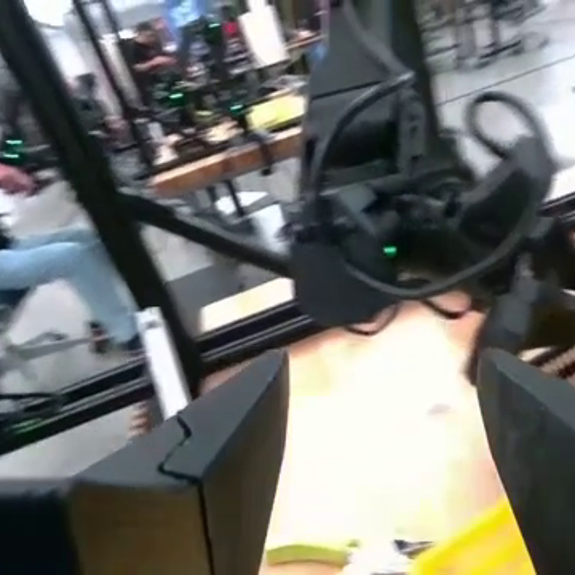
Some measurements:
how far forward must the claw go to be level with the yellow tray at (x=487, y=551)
134 millimetres
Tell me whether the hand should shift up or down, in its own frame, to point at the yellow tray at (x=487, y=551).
down
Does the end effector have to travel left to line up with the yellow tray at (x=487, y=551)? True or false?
false
